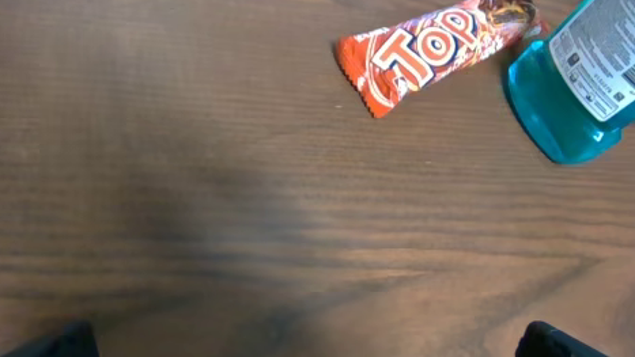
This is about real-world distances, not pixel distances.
The vector from the point at <507, 75> to the point at <34, 249> has a length of 28.5 cm.
From the look of it, the point at <371, 277> is 20.6 cm from the camera.
From the lens, the point at <34, 249> is about 16.9 cm away.
The range from the camera to the point at <615, 120> is 24.3 cm.
